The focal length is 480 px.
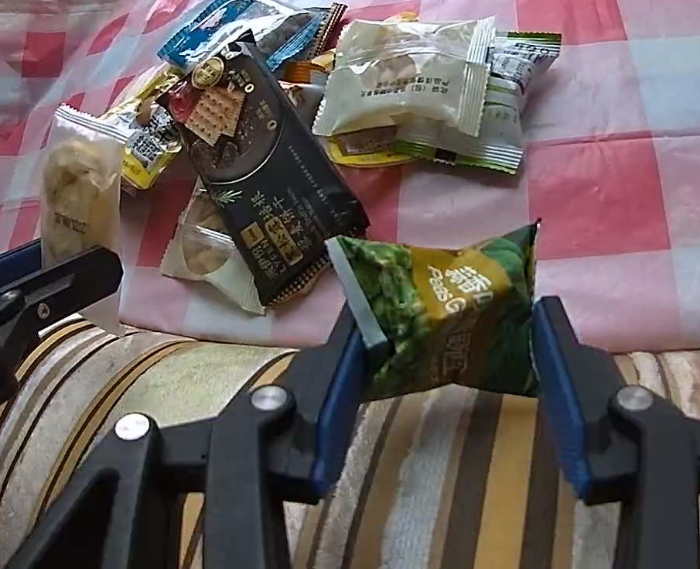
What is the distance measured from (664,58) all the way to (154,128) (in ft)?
0.892

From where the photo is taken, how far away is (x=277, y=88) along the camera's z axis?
0.208 metres

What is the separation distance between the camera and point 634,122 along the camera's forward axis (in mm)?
168

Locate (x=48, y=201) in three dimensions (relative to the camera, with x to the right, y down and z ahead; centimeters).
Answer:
(-12.6, -2.5, 16.5)

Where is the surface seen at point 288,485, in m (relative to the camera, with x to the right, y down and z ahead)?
(-0.012, 0.035, 0.078)

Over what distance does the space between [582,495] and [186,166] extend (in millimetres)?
274

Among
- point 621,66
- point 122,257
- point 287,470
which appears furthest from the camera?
point 122,257

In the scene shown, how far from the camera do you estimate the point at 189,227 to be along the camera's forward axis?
0.234 m

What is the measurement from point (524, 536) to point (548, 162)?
0.148m

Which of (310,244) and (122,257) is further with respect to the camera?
(122,257)

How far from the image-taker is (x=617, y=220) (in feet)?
0.534

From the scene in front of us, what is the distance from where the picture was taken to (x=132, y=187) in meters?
0.256

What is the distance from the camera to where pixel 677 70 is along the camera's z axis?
0.164 metres

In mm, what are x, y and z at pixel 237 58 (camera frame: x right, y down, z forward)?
(-61, -108, 214)

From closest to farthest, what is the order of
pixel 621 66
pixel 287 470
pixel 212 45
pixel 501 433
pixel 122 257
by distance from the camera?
pixel 287 470 → pixel 501 433 → pixel 621 66 → pixel 212 45 → pixel 122 257

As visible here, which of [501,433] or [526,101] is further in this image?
[526,101]

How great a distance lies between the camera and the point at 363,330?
0.108 meters

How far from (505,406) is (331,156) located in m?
0.138

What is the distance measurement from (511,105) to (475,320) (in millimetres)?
112

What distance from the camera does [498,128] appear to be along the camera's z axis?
0.182m

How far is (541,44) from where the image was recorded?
186 millimetres

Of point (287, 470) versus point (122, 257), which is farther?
point (122, 257)

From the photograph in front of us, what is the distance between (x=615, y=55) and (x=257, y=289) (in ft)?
0.654
